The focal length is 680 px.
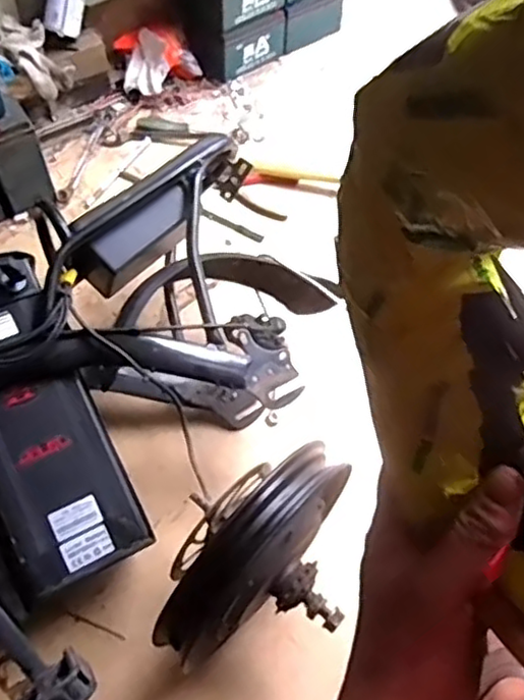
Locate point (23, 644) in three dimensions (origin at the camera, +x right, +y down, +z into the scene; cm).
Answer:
(-22.6, 27.9, 64.8)

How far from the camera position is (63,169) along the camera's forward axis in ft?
3.879

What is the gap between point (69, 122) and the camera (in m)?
1.241

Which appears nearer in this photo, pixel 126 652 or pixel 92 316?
pixel 126 652

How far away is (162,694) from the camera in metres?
0.775

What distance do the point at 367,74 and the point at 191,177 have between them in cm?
64.9

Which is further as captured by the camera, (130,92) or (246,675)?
(130,92)

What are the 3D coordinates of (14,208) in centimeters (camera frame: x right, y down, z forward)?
(-41.1, -23.5, 112.1)

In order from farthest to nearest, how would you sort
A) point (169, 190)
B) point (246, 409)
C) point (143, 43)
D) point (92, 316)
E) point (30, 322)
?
point (143, 43) → point (92, 316) → point (246, 409) → point (169, 190) → point (30, 322)

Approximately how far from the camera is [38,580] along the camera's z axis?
28.03 inches

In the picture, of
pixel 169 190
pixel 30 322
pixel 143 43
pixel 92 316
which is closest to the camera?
pixel 30 322

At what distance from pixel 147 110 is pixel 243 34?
23.8cm

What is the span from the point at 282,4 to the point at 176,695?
1.186 metres

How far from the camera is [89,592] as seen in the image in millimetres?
825

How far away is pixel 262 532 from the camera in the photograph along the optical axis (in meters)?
0.624

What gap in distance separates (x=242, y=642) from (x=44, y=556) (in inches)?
10.42

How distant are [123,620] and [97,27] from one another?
1.035 metres

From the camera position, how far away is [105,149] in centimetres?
121.6

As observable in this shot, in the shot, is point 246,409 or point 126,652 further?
point 246,409

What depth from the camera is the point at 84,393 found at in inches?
30.35

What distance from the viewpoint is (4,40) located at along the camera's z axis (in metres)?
1.123

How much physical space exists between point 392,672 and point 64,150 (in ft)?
3.650

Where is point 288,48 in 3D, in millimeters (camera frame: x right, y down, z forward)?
(54, -617, 1372)
